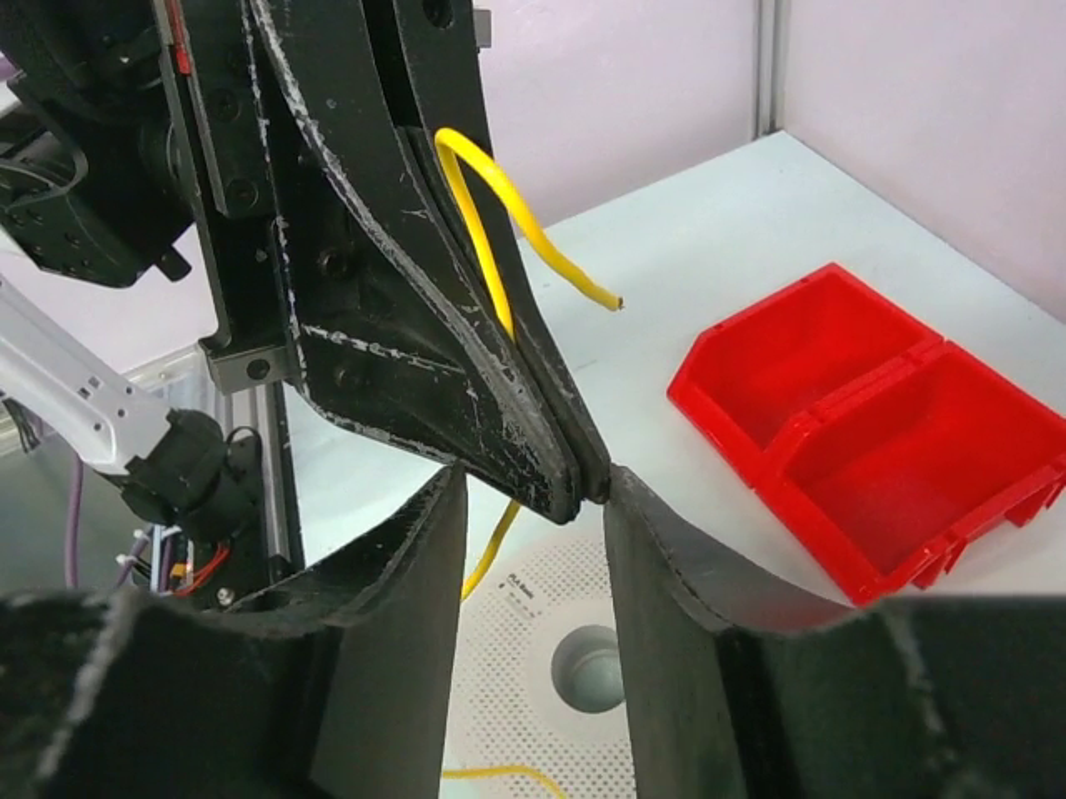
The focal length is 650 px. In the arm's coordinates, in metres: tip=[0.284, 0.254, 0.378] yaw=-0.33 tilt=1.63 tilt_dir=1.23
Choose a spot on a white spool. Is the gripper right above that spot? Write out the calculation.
White spool: at (550, 591)
Going straight down, the gripper lands at: (535, 477)
Gap right in the picture ≈ -0.053 m, ignoring height (the point only appears right of the landing spot because of the viewpoint)
Gap up in the picture ≈ 0.118 m, ignoring height (the point only appears below the landing spot because of the viewpoint)
Picture right, in the arm's axes = (cos(yaw), sin(yaw)) = (cos(-0.33), sin(-0.33)) = (0.946, -0.324)
Picture up, in the arm's axes = (-sin(yaw), cos(yaw)) = (0.324, 0.946)
Move = gap right · picture right + gap up · picture up = -0.053 · (0.946, -0.324) + 0.118 · (0.324, 0.946) = (-0.012, 0.129) m
Goal = tip + move = (0.284, 0.254) + (-0.012, 0.129) = (0.272, 0.383) m
Length of the move = √((-0.012)² + 0.129²) = 0.130 m
Lined up (within 0.02 m)? 0.130 ≥ 0.02, so no
